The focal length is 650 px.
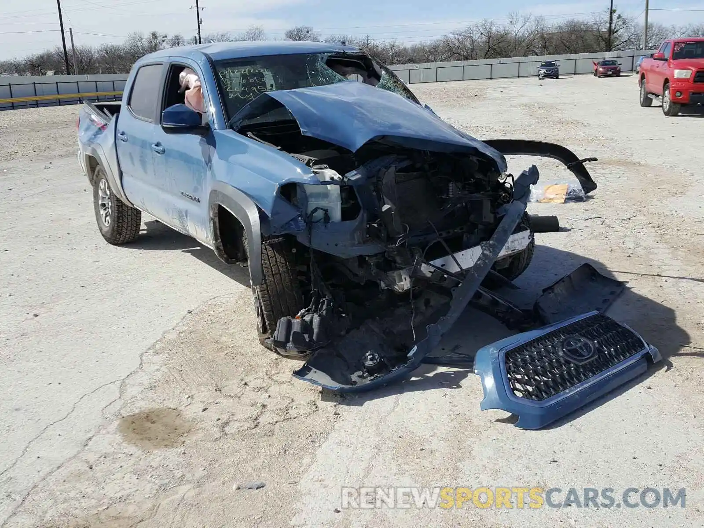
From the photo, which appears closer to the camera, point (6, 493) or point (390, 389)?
point (6, 493)

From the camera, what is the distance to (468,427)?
338 centimetres

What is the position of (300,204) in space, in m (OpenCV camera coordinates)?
(-0.30, -0.35, 3.83)

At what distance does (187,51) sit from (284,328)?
9.17 ft

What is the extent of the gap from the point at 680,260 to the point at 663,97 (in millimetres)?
12133

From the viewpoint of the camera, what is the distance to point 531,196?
8359mm

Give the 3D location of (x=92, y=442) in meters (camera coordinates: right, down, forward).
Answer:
(-1.37, 0.94, 3.43)

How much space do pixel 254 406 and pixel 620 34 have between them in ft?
269

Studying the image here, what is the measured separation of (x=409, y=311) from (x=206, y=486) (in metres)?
1.79

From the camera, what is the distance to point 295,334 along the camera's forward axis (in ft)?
12.4

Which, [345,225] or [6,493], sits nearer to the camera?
[6,493]

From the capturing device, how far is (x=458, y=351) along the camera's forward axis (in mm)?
4258

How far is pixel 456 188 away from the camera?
169 inches

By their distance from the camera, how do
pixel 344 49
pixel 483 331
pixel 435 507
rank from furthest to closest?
pixel 344 49 → pixel 483 331 → pixel 435 507

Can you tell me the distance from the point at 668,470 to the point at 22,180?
1131cm

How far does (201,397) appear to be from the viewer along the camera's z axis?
385 centimetres

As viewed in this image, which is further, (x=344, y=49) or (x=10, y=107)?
(x=10, y=107)

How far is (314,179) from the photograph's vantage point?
374 centimetres

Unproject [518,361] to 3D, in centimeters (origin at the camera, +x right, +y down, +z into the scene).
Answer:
(93, 54, 362)

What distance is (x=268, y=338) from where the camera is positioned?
4191 millimetres

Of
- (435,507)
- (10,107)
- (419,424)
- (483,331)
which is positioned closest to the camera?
(435,507)

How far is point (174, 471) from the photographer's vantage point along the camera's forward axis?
10.3 ft

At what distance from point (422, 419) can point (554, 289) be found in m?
1.66
